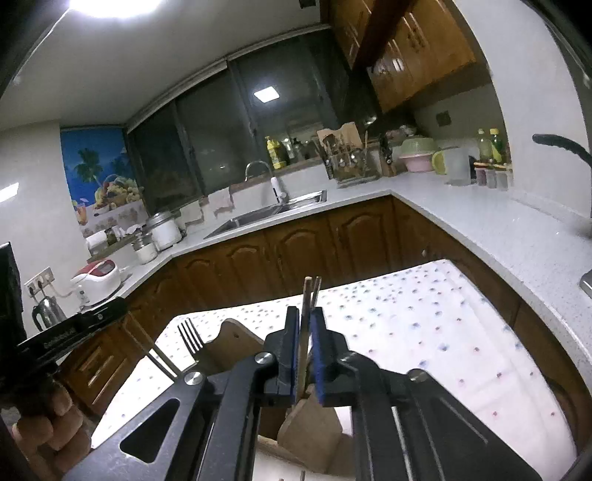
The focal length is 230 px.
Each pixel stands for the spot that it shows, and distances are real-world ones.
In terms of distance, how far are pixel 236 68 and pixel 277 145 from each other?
0.908 m

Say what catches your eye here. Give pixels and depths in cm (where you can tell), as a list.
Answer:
- holder (310, 429): 14.2 cm
- pale wooden chopstick (306, 296)
- silver metal fork (190, 334)

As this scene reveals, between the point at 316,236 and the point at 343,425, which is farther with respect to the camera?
the point at 316,236

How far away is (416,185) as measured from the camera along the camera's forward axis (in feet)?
3.220

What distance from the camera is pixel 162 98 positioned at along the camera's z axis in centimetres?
151.9

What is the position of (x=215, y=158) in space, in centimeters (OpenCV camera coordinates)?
(-75.8, -84.9, 179.0)

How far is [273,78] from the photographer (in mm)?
1478

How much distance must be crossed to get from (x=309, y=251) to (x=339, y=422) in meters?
1.071

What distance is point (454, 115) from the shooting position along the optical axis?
0.909 meters

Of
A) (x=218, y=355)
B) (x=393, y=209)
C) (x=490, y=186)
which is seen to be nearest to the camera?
(x=218, y=355)

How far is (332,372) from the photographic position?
0.075m

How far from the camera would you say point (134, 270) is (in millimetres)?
1314

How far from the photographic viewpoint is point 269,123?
1.632 metres

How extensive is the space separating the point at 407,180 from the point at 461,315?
1.057m

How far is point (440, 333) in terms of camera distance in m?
0.288

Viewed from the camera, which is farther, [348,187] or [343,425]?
[348,187]

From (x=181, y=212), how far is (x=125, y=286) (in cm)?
96.2

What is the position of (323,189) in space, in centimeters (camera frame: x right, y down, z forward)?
(16.4, -46.6, 160.0)
